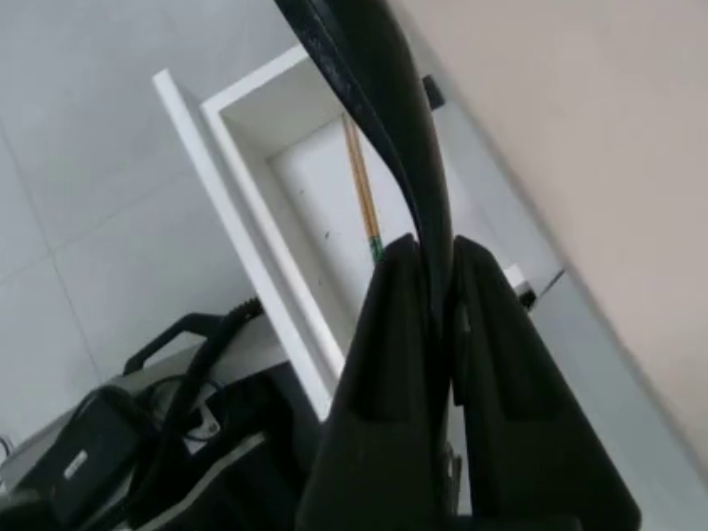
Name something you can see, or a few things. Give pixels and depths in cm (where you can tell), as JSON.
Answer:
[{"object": "spoon", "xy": [364, 51]}, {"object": "drawer", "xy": [225, 167], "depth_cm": 56.2}]

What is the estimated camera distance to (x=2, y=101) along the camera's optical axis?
1285 mm

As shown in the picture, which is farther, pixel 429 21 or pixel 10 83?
pixel 10 83

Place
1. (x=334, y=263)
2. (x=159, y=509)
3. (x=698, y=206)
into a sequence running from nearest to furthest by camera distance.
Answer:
(x=698, y=206) → (x=334, y=263) → (x=159, y=509)

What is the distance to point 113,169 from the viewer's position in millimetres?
1181

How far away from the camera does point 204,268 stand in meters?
1.09

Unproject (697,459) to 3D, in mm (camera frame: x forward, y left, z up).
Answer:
(180, -119, -67)

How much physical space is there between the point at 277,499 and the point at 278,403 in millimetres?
135

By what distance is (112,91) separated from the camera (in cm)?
121.1

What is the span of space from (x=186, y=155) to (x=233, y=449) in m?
0.61

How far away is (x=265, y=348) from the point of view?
0.80m

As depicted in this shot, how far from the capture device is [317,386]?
478mm

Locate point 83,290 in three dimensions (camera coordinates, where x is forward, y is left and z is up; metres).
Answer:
(1.160, 0.548, -0.051)

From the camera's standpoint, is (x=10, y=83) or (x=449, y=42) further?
(x=10, y=83)

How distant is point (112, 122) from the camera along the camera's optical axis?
1.20 m

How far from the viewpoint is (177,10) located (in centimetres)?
120.1

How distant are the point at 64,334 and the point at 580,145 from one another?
1.18 metres

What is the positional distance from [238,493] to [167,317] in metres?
0.42
